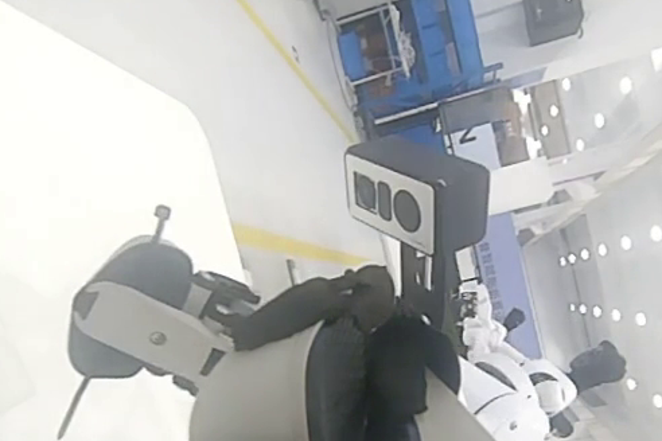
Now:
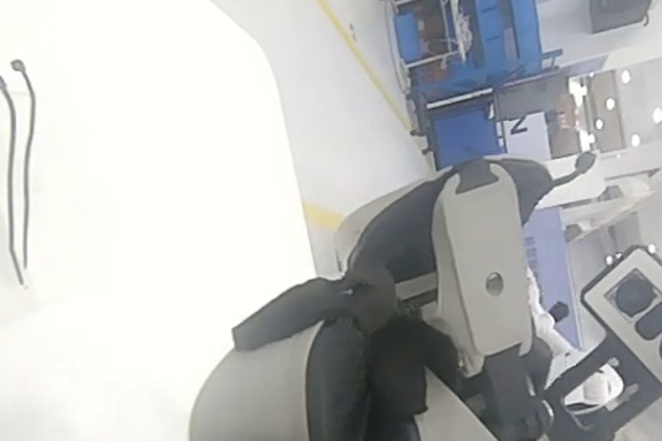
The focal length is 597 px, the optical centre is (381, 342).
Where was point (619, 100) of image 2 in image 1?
[562, 107]
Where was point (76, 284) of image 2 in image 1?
[4, 390]
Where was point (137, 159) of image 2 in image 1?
[63, 253]
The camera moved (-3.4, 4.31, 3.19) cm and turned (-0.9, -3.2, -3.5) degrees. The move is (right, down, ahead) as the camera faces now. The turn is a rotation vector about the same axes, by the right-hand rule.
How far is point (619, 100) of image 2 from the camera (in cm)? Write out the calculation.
Same point in image 1: (562, 107)
Lens distortion: small
With the camera's turn undone = (562, 107) rotated by (0.9, 3.2, 3.5) degrees = (615, 104)
Parallax in x = 615 - 619 = -4 px, too small to triangulate
Depth ≈ 656.6 cm
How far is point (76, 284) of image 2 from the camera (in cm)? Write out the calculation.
Same point in image 1: (4, 390)
Lens distortion: small
With the camera's turn undone = (4, 390) rotated by (0.9, 3.2, 3.5) degrees = (48, 358)
Parallax in y = 358 - 284 = 74 px
Pixels from centre = 358 - 342 = 16 px
Depth = (focal length · move down - pixels from centre · move ahead) / parallax = (597 · 4.31 - 16 · 3.19) / 74 = (2573.07 - 51.04) / 74 = 2522.03 / 74 = 34.1 cm
